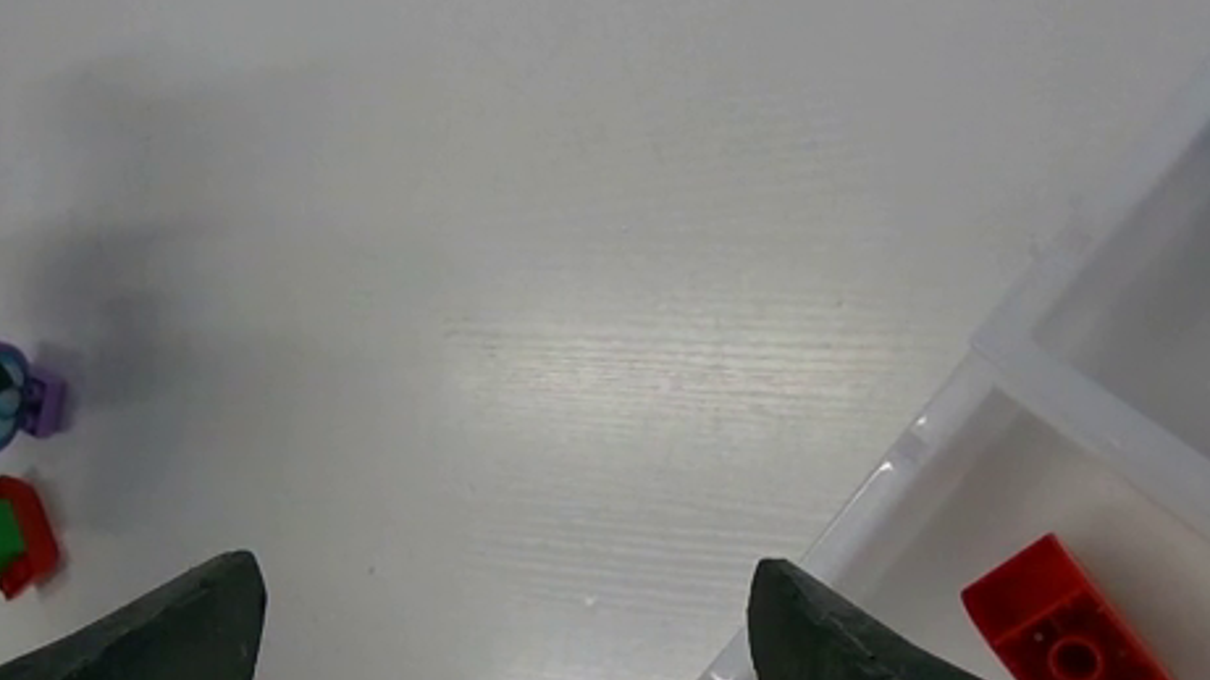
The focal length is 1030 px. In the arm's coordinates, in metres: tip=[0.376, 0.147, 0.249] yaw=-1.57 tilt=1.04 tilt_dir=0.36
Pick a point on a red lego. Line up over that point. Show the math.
Red lego: pixel (1074, 655)
Going straight down, the gripper lands at: (885, 546)
Gap right in the picture ~ 0.058 m
Gap up in the picture ~ -0.028 m
Picture right, in the arm's axes = (cos(yaw), sin(yaw)) = (cos(-1.57), sin(-1.57)) = (0.001, -1.000)
Picture up, in the arm's axes = (-sin(yaw), cos(yaw)) = (1.000, 0.001)
Move = gap right * picture right + gap up * picture up = 0.058 * (0.001, -1.000) + (-0.028) * (1.000, 0.001) = (-0.028, -0.058) m
Target = tip + move = (0.376, 0.147) + (-0.028, -0.058) = (0.348, 0.089) m
Length of the move = sqrt((-0.028)**2 + (-0.058)**2) = 0.064 m
Lined up already (within 0.02 m)? 0.064 >= 0.02, so no
